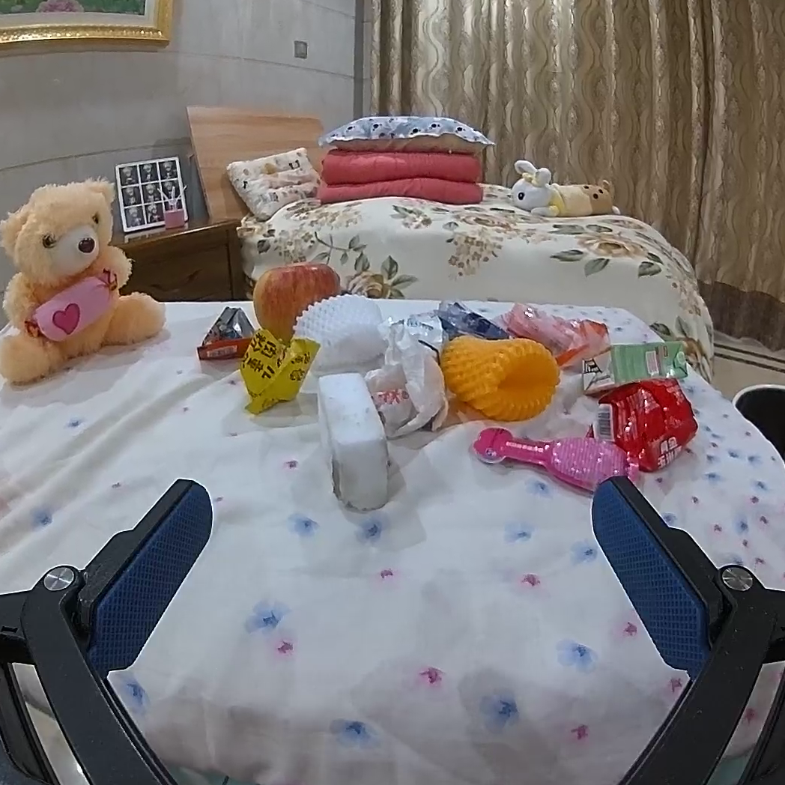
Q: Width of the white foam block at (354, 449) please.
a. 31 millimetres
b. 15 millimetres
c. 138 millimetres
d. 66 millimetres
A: a
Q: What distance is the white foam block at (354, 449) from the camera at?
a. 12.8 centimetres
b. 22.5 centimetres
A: b
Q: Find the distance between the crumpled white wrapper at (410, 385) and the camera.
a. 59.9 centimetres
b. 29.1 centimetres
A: b
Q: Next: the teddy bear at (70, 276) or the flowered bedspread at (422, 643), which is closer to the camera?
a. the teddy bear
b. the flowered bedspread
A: b
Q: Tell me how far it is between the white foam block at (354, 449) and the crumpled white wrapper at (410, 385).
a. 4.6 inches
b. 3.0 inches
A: b
